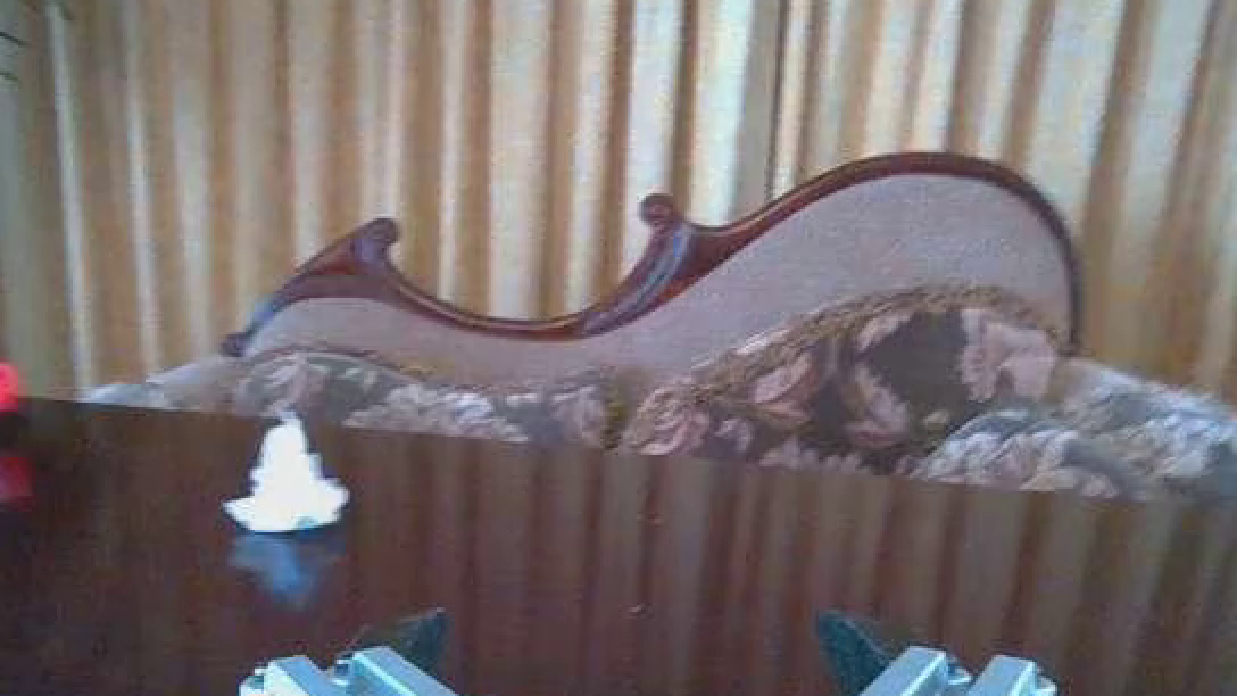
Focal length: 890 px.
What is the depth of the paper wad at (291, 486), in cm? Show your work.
Real size ≈ 4.9 cm
Opposite edges: (249, 529), (320, 458)
Apparent size = sqrt((320 - 249)^2 + (529 - 458)^2) = 100 px
Depth = focal length * real size / apparent size = 890 * 4.9 / 100 = 43.6 cm
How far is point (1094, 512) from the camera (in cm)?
52.0
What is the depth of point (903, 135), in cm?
214.5
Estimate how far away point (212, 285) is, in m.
2.452
